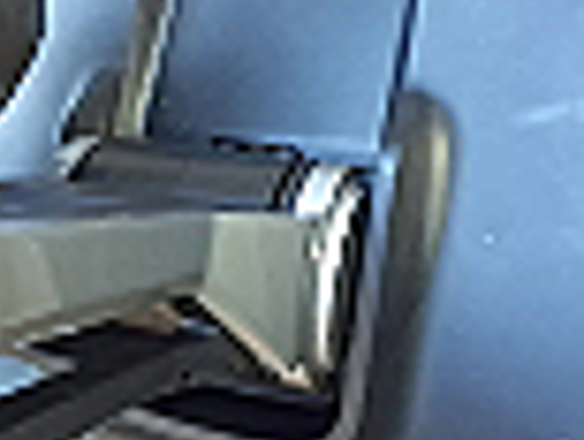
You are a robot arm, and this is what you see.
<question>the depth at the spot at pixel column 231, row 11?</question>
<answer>47.5 cm</answer>
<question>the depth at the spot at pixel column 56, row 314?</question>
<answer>17.8 cm</answer>
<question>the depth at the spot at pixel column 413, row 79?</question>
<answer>39.7 cm</answer>
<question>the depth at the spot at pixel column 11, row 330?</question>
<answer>16.4 cm</answer>
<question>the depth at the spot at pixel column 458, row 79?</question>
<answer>39.5 cm</answer>
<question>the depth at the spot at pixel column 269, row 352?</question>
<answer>30.9 cm</answer>
